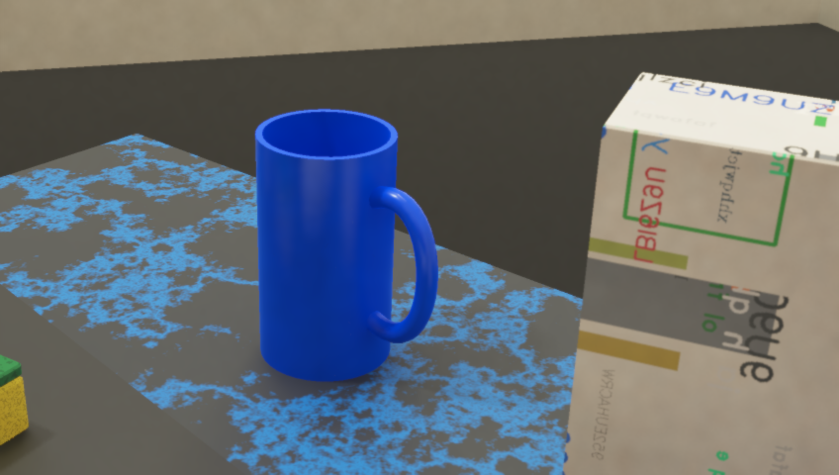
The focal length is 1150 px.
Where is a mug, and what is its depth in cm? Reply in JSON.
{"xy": [333, 244], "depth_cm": 52.1}
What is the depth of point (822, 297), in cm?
33.8
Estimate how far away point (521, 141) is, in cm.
310.5
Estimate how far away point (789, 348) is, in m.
0.348
